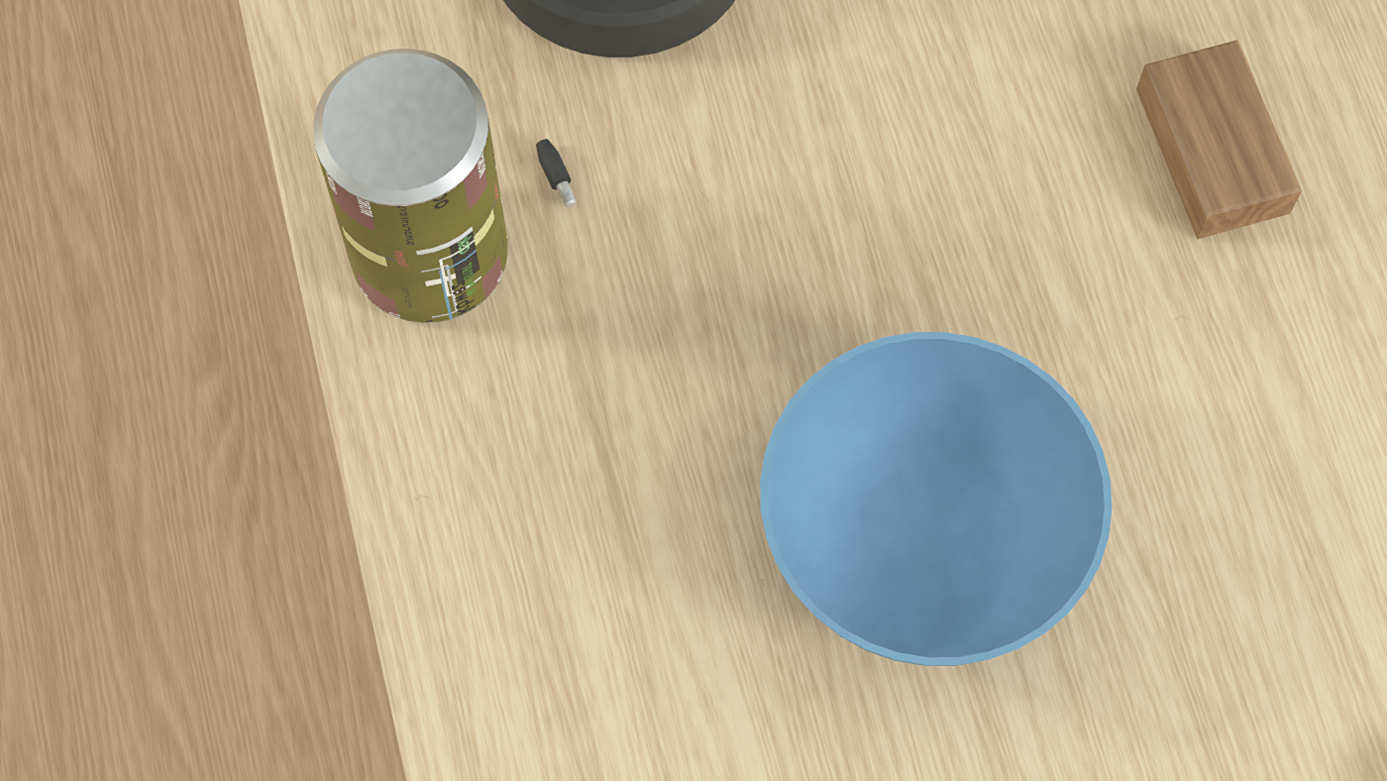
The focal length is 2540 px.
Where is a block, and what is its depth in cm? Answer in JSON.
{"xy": [1218, 139], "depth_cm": 106.1}
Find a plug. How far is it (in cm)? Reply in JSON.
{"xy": [555, 171], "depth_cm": 107.3}
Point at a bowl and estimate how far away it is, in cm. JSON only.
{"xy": [935, 499], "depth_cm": 102.6}
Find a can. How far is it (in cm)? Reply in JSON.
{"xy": [413, 183], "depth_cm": 94.5}
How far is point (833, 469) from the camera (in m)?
1.023
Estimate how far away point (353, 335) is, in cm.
105.5
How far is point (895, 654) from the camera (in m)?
0.958
